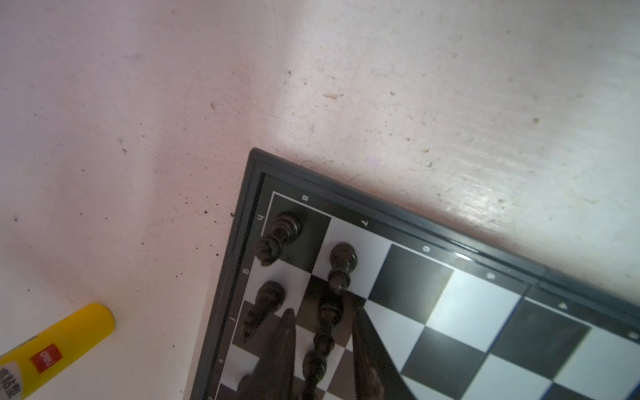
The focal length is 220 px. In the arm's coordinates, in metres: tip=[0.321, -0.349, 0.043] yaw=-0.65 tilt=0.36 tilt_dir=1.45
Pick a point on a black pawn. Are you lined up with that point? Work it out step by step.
Black pawn: at (329, 313)
Spot straight below the gripper: (323, 314)
Gap right in the picture ~ 0.003 m
Gap up in the picture ~ 0.001 m
Picture right, in the arm's axes = (cos(yaw), sin(yaw)) = (cos(-0.65), sin(-0.65)) = (0.796, -0.605)
Picture up, in the arm's axes = (-sin(yaw), cos(yaw)) = (0.605, 0.796)
Move = gap right * picture right + gap up * picture up = 0.003 * (0.796, -0.605) + 0.001 * (0.605, 0.796) = (0.003, -0.001) m
Target = tip + move = (0.321, -0.349) + (0.003, -0.001) = (0.324, -0.350) m
Distance to move = sqrt(0.003**2 + (-0.001)**2) = 0.003 m
Lined up (within 0.02 m)? 0.003 < 0.02, so yes
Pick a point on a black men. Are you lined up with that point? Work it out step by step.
Black men: at (282, 228)
Spot straight below the gripper: (323, 314)
Gap right in the picture ~ -0.016 m
Gap up in the picture ~ 0.038 m
Picture right, in the arm's axes = (cos(yaw), sin(yaw)) = (cos(-0.65), sin(-0.65)) = (0.796, -0.605)
Picture up, in the arm's axes = (-sin(yaw), cos(yaw)) = (0.605, 0.796)
Move = gap right * picture right + gap up * picture up = -0.016 * (0.796, -0.605) + 0.038 * (0.605, 0.796) = (0.010, 0.040) m
Target = tip + move = (0.321, -0.349) + (0.010, 0.040) = (0.331, -0.309) m
Distance to move = sqrt(0.010**2 + 0.040**2) = 0.041 m
Lined up (within 0.02 m)? 0.041 >= 0.02, so no
